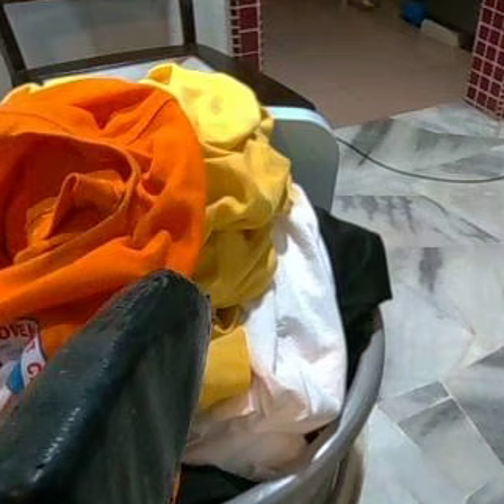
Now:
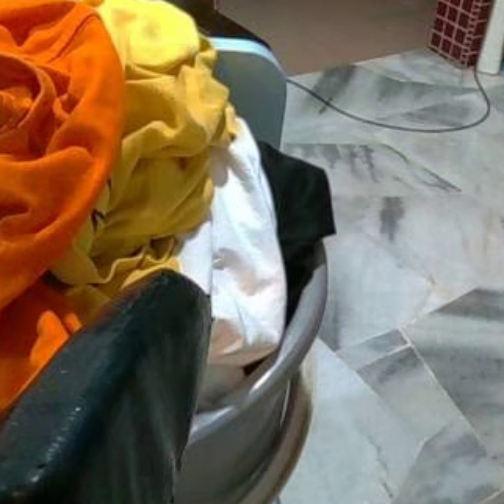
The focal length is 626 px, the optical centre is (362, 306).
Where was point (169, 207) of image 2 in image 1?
[237, 277]
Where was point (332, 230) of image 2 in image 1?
[389, 295]
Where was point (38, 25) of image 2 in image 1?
[119, 110]
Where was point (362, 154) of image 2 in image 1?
[400, 205]
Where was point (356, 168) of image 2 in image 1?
[394, 219]
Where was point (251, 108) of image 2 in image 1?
[307, 176]
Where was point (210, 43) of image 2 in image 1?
[267, 112]
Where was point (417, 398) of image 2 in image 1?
[459, 452]
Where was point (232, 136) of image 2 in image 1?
[291, 204]
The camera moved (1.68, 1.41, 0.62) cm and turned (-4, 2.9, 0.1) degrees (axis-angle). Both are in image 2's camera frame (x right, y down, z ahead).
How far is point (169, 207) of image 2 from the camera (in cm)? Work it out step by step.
Match in image 1: (237, 277)
Lens distortion: small
Corrected for the turn = (237, 277) rotated by (4, -2.9, -0.1) degrees = (203, 233)
Shift in x = 203 - 169 = 34 px
Pixels from centre = 203 - 362 = -159 px
Depth = (focal length * move right - pixels from centre * move ahead) / shift = (626 * 1.68 - (-159) * 0.62) / 34 = (1051.68 - (-98.58)) / 34 = 1150.26 / 34 = 33.8 cm
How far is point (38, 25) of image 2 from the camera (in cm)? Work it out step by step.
Match in image 1: (119, 110)
Lens distortion: too large to triangulate
Depth by eye ≈ 32.2 cm
